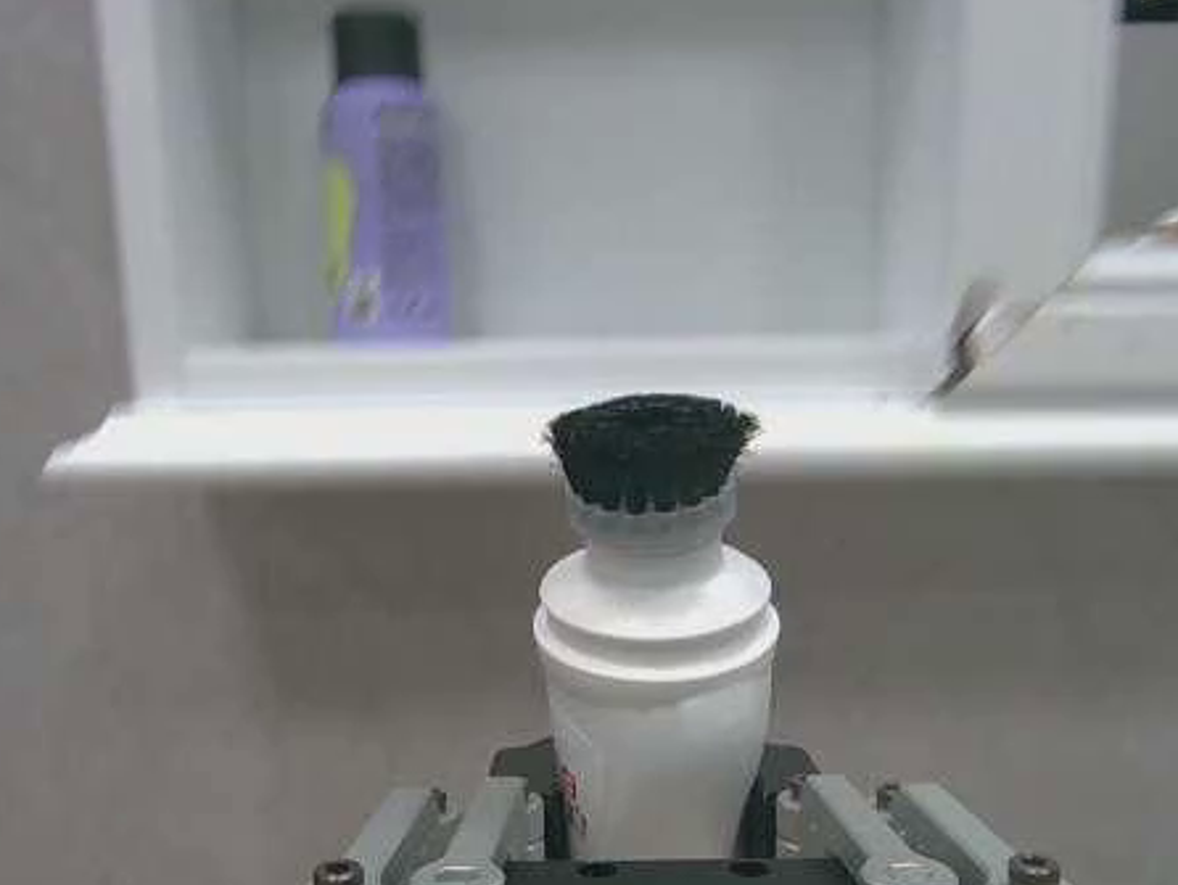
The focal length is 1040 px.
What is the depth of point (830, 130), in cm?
43.3
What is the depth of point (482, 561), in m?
0.476
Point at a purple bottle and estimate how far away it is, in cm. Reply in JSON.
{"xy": [389, 268], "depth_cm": 38.6}
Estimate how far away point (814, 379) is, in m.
0.360
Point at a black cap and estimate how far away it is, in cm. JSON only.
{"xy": [376, 40], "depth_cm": 37.7}
